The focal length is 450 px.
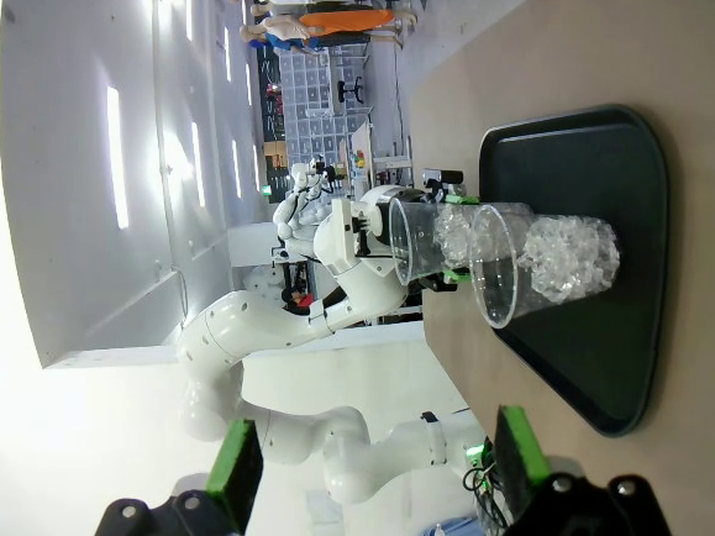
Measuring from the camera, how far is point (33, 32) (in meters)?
1.692

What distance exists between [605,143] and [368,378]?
5.838 ft

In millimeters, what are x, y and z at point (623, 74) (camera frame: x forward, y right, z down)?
(267, 198, -145)

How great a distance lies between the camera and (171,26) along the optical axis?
3923mm

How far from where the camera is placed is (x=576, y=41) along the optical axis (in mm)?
317

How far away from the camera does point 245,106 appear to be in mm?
6558

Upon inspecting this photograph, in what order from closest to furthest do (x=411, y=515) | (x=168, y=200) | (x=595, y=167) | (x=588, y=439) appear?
(x=595, y=167) → (x=588, y=439) → (x=411, y=515) → (x=168, y=200)

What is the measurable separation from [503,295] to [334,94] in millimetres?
6490

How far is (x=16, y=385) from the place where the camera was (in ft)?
5.870

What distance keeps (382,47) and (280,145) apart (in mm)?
2394

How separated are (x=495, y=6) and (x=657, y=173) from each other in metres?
2.288

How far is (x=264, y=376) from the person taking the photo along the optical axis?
1928 millimetres

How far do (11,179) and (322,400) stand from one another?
1871 millimetres

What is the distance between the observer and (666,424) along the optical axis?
0.255m

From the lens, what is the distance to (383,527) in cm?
215.4

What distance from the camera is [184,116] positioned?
4.406m

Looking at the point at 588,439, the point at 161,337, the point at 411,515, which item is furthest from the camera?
the point at 161,337

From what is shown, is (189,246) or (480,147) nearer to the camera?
(480,147)

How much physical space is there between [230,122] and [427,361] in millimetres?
5321

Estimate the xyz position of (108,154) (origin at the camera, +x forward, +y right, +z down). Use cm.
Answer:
(271.5, -174.8, -81.6)

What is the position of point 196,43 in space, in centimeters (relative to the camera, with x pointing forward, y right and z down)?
(480.7, -197.5, -282.5)

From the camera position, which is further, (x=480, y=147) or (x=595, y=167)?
(x=480, y=147)
